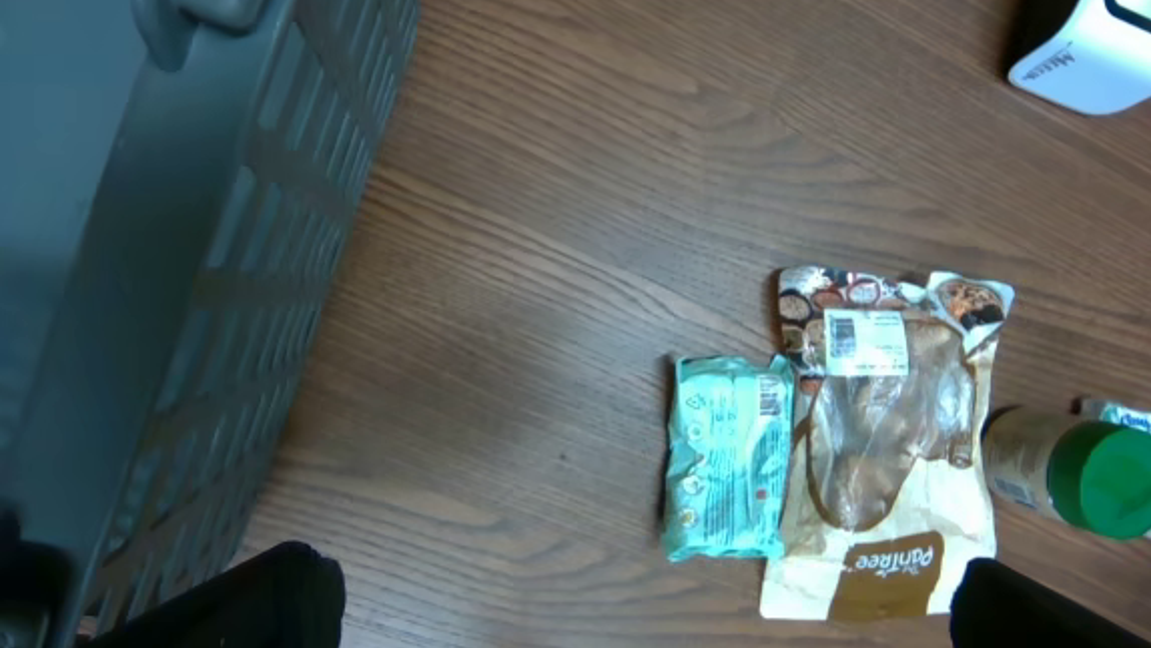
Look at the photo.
The pale green packet near (732,394) is approximately 7.0 cm in width.
